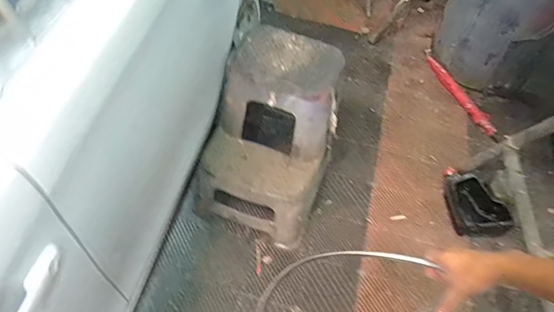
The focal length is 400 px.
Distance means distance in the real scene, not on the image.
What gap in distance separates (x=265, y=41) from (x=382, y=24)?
3.824 feet

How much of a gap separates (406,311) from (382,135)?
0.755 m

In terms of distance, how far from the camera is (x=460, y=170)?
1.662 meters

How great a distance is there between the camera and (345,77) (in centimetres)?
194.0

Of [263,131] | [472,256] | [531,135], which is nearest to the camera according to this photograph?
[472,256]

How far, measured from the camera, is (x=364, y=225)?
5.188 feet

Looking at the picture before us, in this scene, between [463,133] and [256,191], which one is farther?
[463,133]

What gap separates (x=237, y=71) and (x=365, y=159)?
0.771m

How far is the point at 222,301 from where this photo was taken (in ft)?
4.500

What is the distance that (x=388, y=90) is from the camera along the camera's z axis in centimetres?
192.1

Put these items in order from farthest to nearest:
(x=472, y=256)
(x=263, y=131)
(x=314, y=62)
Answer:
1. (x=263, y=131)
2. (x=314, y=62)
3. (x=472, y=256)

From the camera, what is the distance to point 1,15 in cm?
54.5

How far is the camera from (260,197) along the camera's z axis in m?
1.293

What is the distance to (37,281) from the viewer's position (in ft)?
1.984

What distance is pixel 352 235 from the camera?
1562 mm

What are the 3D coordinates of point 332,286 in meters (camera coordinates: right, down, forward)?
(0.195, 0.459, 1.426)

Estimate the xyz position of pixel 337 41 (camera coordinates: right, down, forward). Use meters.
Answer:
(0.309, -0.587, 2.061)

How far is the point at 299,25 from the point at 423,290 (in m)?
1.332

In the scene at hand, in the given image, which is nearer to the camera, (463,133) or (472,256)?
(472,256)

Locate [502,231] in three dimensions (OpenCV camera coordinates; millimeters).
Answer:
(819, 274, 1465)

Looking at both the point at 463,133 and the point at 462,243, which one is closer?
the point at 462,243

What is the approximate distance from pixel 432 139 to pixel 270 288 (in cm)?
96.9

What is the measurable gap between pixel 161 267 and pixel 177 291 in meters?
0.098
